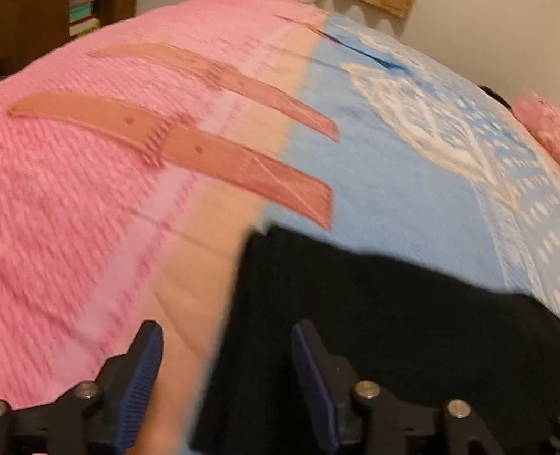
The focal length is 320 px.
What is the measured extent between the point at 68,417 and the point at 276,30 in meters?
0.57

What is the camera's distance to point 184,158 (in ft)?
0.68

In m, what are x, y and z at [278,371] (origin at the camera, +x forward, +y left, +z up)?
(0.145, -0.001, -0.070)

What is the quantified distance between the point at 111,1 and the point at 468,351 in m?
2.28

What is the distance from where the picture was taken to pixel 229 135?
0.24 m

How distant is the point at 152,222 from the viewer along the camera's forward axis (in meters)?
0.17

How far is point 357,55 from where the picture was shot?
1.948 feet

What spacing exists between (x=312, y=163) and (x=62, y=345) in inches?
8.80

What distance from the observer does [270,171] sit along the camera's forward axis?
9.28 inches

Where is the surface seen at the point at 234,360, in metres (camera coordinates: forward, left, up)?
(0.146, 0.021, -0.065)

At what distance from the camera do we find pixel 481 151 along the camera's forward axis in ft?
1.64

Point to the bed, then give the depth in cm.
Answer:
[25,229], 13.8 cm

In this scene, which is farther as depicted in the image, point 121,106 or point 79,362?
point 121,106

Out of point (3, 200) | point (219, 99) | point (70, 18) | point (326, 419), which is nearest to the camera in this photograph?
point (326, 419)

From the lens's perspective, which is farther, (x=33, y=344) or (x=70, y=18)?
(x=70, y=18)

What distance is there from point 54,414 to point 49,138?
0.640ft

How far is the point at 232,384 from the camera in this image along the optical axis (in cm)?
13.8

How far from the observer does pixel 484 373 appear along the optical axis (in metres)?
0.16
